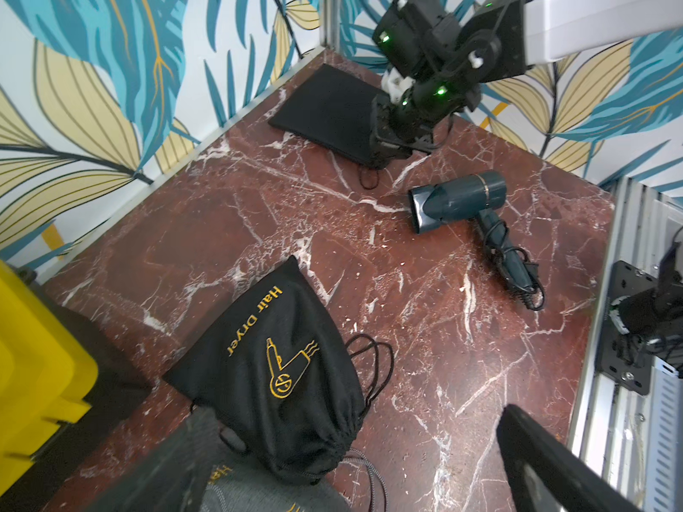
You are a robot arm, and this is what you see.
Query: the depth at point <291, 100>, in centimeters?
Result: It's 59.1 cm away.
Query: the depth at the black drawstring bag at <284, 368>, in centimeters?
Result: It's 33.6 cm away.
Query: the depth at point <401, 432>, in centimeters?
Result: It's 36.3 cm away.
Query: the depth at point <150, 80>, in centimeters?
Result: It's 44.5 cm away.
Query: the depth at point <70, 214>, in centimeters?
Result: It's 44.0 cm away.
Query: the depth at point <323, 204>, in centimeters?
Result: It's 50.2 cm away.
